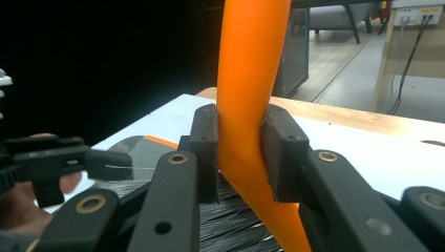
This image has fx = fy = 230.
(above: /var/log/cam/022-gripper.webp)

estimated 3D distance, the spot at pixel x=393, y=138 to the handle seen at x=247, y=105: 37.5 cm
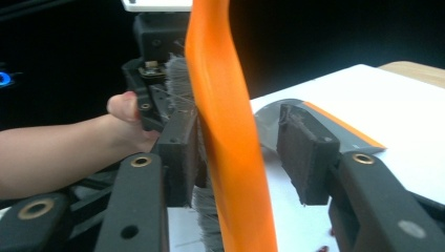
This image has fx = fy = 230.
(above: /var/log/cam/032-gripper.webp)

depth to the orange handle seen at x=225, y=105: 8.4 cm
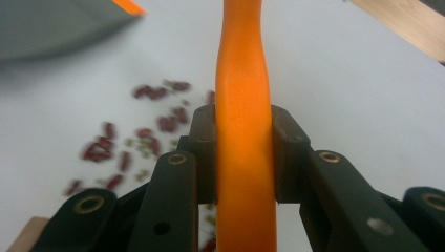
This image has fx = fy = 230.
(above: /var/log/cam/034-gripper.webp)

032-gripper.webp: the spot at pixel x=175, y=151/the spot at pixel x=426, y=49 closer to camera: the spot at pixel x=175, y=151
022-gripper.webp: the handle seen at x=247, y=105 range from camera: 9.1 cm
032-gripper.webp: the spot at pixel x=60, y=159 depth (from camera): 31.4 cm
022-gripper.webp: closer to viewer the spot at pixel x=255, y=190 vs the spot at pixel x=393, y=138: the spot at pixel x=255, y=190
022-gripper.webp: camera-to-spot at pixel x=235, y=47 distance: 8.3 cm
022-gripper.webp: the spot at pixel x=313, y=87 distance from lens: 209.5 cm
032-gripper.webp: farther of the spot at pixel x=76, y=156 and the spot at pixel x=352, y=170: the spot at pixel x=76, y=156
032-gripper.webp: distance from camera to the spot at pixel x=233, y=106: 8.4 cm
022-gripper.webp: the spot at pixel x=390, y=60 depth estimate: 126.7 cm
